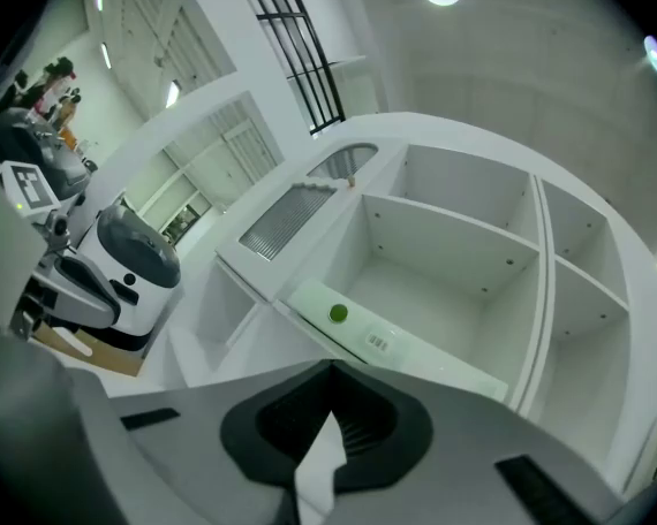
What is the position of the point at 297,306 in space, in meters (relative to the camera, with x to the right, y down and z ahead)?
(-0.047, 0.068, 0.261)

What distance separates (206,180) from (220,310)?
435.1cm

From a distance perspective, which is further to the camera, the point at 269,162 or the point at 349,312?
the point at 269,162

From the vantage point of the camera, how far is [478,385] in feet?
0.419

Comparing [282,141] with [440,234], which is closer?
[440,234]

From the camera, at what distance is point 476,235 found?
0.890ft

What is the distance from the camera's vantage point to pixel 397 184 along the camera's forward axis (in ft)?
1.728

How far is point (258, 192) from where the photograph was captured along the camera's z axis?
1.313m

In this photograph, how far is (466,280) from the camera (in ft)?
1.212

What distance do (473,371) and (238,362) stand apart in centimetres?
36.0

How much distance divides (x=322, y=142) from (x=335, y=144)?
52.47 inches

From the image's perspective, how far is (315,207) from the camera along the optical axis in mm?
409

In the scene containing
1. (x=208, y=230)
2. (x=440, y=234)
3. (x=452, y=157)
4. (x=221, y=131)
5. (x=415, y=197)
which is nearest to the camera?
(x=440, y=234)

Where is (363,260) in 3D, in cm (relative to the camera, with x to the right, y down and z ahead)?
(11.0, -0.6, 53.6)

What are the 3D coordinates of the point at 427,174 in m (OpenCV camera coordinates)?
(0.340, -0.310, 0.524)

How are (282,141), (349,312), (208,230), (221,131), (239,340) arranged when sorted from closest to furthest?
(349,312) < (239,340) < (208,230) < (282,141) < (221,131)

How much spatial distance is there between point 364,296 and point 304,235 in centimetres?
26.6

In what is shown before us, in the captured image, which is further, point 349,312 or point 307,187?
point 307,187

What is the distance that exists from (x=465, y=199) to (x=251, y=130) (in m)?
2.143

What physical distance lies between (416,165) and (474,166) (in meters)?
0.191

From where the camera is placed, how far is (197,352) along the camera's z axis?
0.373 metres

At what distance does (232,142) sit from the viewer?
78.31 inches

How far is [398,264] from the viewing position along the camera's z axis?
521mm
